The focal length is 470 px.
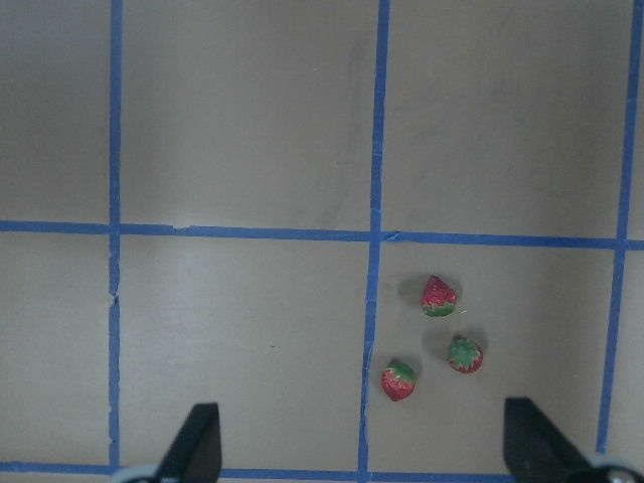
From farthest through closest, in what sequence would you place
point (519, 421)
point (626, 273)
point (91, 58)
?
point (626, 273), point (91, 58), point (519, 421)

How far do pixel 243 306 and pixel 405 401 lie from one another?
184mm

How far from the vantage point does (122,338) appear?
0.444m

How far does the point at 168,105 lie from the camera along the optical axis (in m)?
0.424

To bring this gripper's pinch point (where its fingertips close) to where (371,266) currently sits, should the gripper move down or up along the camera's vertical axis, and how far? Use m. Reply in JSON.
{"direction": "up", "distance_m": 0.036}

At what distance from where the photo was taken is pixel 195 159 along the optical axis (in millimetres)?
429

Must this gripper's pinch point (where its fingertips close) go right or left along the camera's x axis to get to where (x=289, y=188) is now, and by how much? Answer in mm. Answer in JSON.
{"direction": "left", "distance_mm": 44}

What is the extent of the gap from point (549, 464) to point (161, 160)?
396 mm

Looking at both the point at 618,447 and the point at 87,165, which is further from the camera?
the point at 618,447

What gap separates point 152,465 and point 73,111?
34.5 cm

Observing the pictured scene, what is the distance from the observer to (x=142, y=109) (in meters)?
0.424

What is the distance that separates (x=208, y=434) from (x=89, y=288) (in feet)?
1.180

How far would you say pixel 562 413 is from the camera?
18.15 inches

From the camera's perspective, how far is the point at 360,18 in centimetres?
42.0

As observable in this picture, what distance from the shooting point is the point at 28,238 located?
433 millimetres

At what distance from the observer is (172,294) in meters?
0.441

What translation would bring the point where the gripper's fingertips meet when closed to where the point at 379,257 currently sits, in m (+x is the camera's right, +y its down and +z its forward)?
(0.041, -0.044, 0.282)

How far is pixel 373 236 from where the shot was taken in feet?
1.444

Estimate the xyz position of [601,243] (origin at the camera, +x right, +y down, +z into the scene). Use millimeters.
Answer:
(264, 0, 444)

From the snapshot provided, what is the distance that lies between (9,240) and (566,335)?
535 millimetres

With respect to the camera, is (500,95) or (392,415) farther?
(392,415)

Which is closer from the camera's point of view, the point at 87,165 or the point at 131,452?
the point at 87,165

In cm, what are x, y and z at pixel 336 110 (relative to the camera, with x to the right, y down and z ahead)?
(1.2, -12.1, 42.7)

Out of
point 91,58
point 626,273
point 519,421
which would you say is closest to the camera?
point 519,421

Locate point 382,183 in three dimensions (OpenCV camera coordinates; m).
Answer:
(0.055, -0.055, 0.435)

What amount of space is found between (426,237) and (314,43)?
0.205 m

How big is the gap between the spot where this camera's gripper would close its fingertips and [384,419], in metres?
0.323
